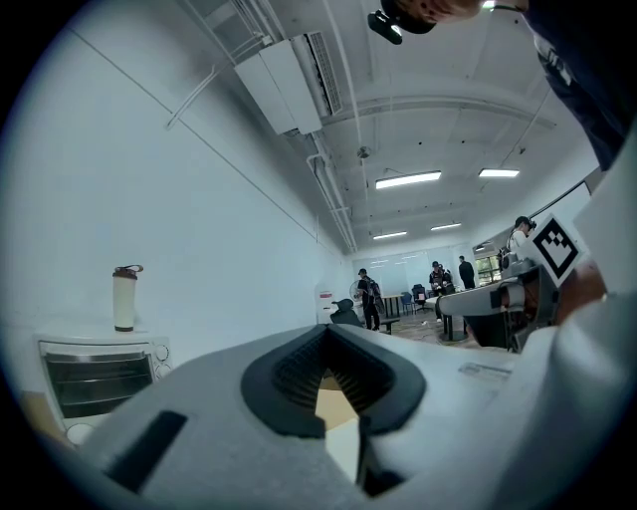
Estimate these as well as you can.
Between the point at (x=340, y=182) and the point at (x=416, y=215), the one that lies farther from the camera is the point at (x=416, y=215).
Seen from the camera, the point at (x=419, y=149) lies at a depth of 2.48 meters.
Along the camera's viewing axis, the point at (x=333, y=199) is 2.77 meters out.
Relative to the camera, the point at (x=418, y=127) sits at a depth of 1.99 meters.
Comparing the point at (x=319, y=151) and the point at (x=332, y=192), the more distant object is the point at (x=332, y=192).
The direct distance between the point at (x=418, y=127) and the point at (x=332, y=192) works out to 2.06 meters.
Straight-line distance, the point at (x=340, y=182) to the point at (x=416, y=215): 3.33 meters.
